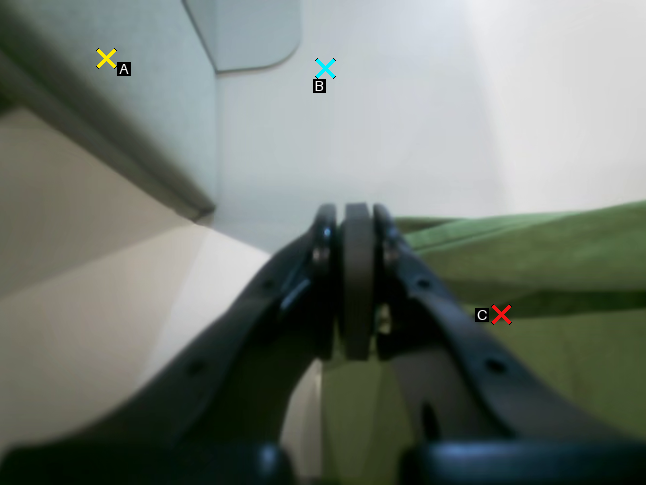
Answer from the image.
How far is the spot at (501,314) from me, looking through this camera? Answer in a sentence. The spot at (501,314) has a depth from the camera of 17.8 cm.
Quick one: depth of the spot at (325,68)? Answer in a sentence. The depth at the spot at (325,68) is 24.5 cm.
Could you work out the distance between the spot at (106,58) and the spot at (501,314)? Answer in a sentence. Going straight from the spot at (106,58) to the spot at (501,314) covers 19.5 cm.
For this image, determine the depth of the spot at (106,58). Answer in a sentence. From the viewpoint of this photo, the spot at (106,58) is 12.4 cm away.
